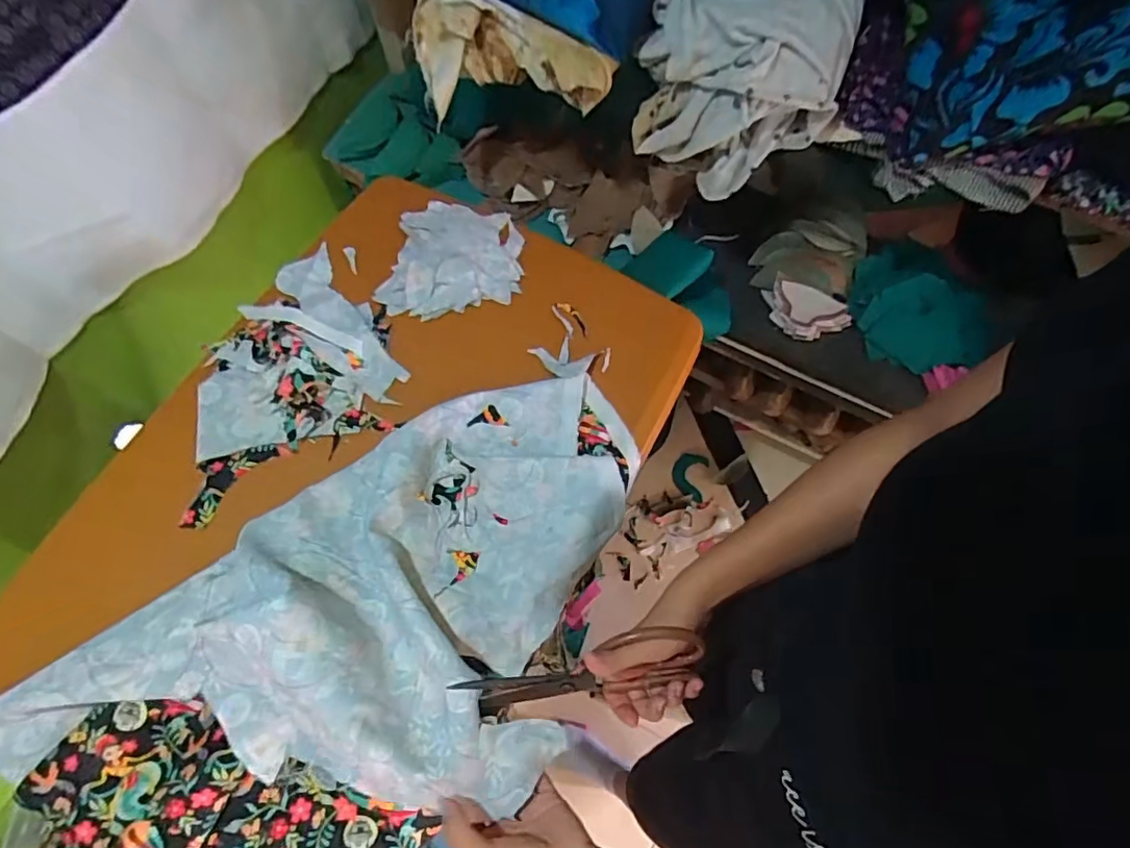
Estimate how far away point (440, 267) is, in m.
0.697
